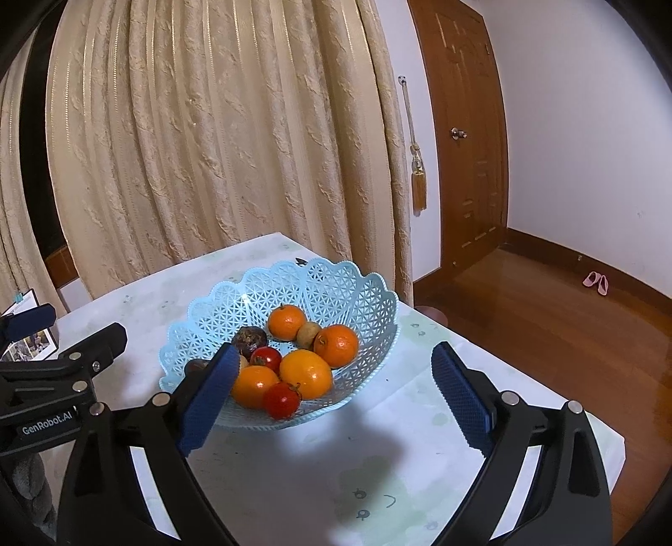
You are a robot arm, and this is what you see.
Operator: Can you tell me whether the surface at (412, 178) or the surface at (469, 350) is closer to the camera? Answer in a sentence.
Robot: Weighing the surface at (412, 178) against the surface at (469, 350) for camera distance, the nearer is the surface at (469, 350).
Operator: At what distance from the camera does the surface at (384, 334) appear? Answer in a sentence.
Robot: From where the picture was taken, the surface at (384, 334) is about 19.8 centimetres away.
Operator: Could you figure out which of the surface at (458, 347) and the surface at (373, 486) is farther away? Answer in a sentence.
Robot: From the camera's viewpoint, the farther of the surface at (458, 347) and the surface at (373, 486) is the surface at (458, 347).
Operator: Tell me if the surface at (304, 219) is nearer to the camera than 30 centimetres. Reply YES or NO.
Robot: NO.
Operator: how far the surface at (412, 178) from the surface at (304, 219)
Answer in a sentence.
Robot: Measured point to point, the surface at (412, 178) and the surface at (304, 219) are 61.8 centimetres apart.
